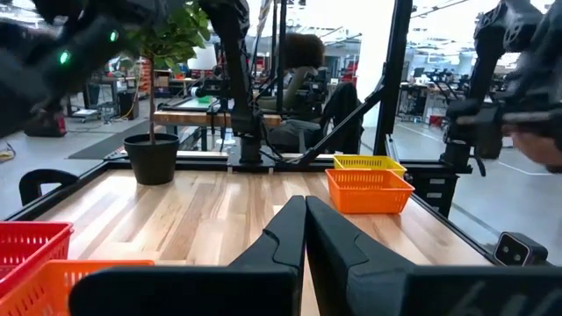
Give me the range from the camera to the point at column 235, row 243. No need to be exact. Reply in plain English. 45 cm, roughly.
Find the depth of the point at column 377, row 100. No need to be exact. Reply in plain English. The camera is 76 cm from the point at column 377, row 100.
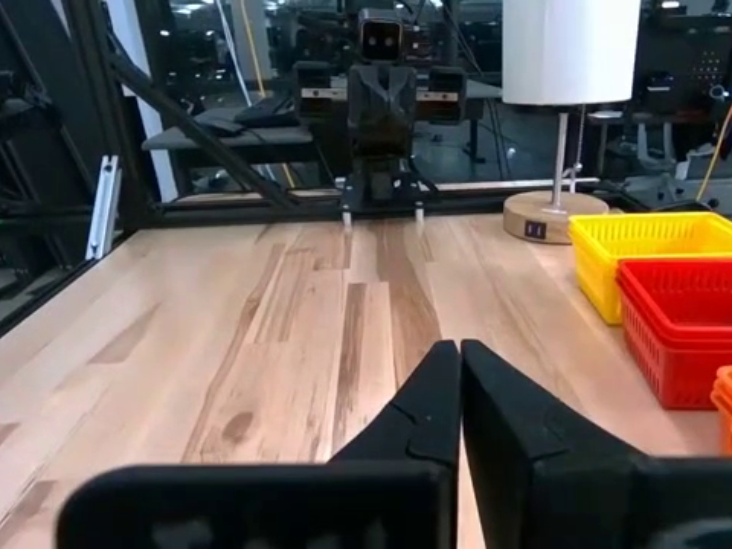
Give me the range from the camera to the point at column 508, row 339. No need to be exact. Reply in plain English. 42 cm, roughly.
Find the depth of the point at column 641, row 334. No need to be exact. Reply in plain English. The camera is 35 cm from the point at column 641, row 334.
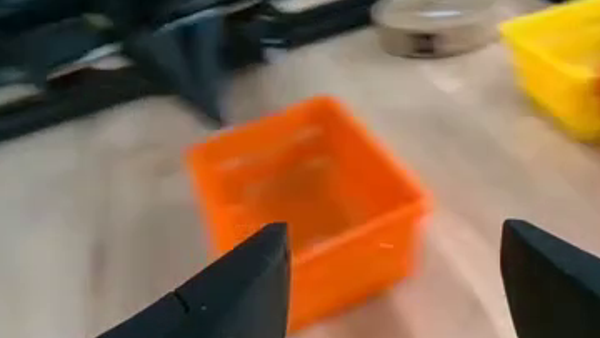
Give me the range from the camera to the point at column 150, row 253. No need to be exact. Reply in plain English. 41 cm, roughly.
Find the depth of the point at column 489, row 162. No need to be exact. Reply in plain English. The camera is 39 cm from the point at column 489, row 162.
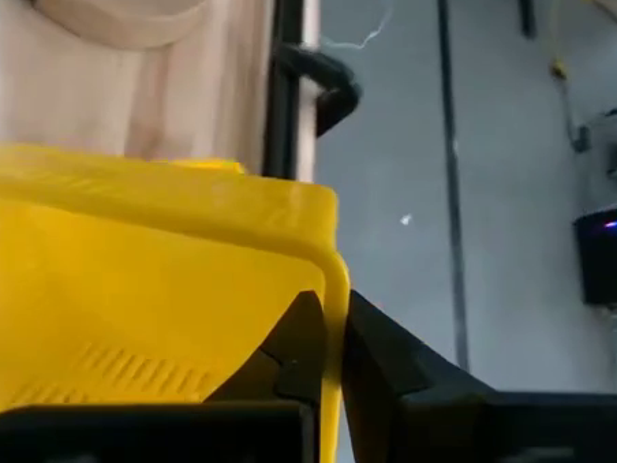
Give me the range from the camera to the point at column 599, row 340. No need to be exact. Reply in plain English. 236 cm, roughly.
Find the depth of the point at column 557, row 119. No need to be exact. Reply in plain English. The camera is 257 cm from the point at column 557, row 119.
